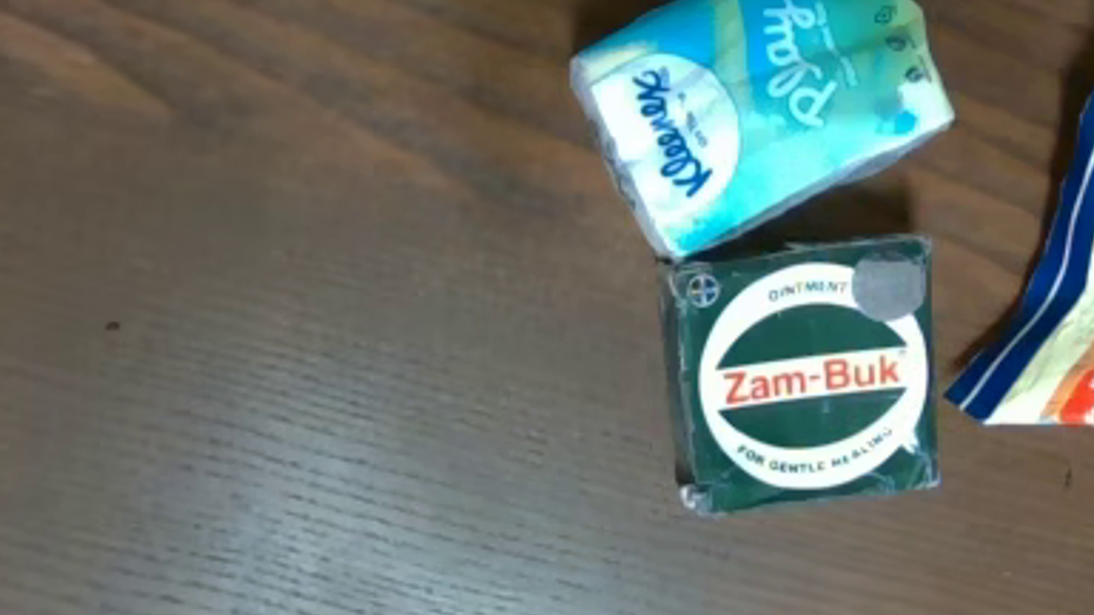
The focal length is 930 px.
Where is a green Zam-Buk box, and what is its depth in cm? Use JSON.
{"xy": [793, 326], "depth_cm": 22.2}
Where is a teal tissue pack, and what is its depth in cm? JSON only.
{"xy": [762, 89], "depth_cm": 20.2}
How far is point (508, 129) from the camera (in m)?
0.233
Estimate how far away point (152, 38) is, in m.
0.226
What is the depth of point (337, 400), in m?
0.245
